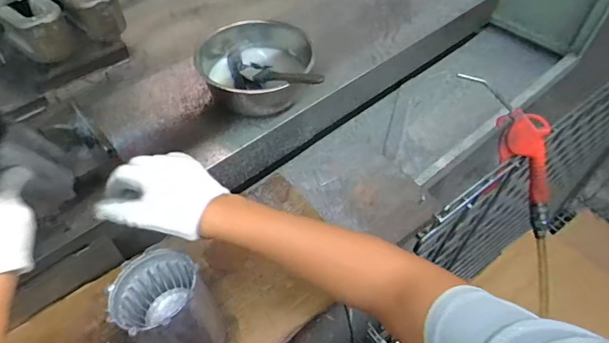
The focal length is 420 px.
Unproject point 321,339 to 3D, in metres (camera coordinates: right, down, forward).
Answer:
(0.051, 0.513, 1.292)

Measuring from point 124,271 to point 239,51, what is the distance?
17.02 inches

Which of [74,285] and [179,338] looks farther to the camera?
[74,285]

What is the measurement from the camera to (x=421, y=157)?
80.2 cm

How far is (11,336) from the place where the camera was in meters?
0.500

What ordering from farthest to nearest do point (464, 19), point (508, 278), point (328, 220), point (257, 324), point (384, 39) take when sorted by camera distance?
point (508, 278)
point (464, 19)
point (384, 39)
point (328, 220)
point (257, 324)

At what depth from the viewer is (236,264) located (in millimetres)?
563

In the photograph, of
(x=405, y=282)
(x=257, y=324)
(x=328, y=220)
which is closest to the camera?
(x=405, y=282)

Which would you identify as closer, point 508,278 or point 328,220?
point 328,220

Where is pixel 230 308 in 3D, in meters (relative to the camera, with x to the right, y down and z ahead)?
(-0.095, 0.173, 0.530)

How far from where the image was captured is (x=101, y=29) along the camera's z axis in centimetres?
26.3

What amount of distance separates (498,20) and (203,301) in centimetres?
102.8

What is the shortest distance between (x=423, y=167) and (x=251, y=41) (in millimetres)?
388

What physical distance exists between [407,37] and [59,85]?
76.3cm

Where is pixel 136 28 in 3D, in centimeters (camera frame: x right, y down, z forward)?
(-43.5, -37.2, 104.1)

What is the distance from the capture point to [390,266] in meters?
0.412

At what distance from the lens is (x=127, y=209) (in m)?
0.417

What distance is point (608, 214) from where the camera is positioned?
1675 millimetres

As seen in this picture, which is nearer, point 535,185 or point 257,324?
point 257,324

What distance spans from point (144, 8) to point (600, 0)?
1.063m

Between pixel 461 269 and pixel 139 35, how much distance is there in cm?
99.6

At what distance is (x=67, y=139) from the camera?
533mm

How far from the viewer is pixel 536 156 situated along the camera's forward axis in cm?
58.8
